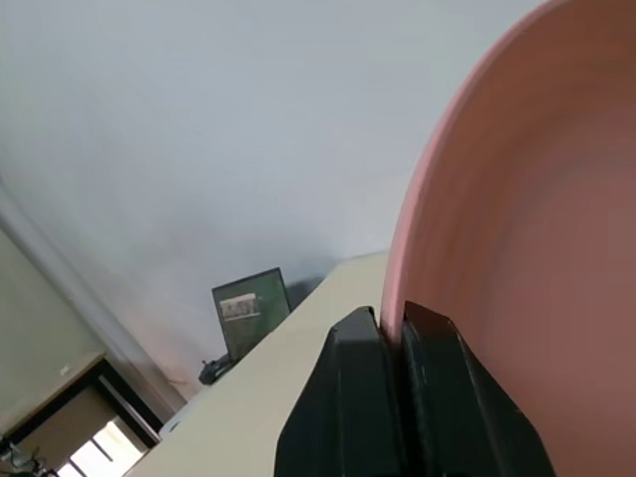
distant one of the pink plate @ [592, 291], the point at [457, 134] - the pink plate @ [592, 291]
viewer distance to the point at [466, 259] - 122 mm
the point at [594, 253] distance to camera - 144 mm
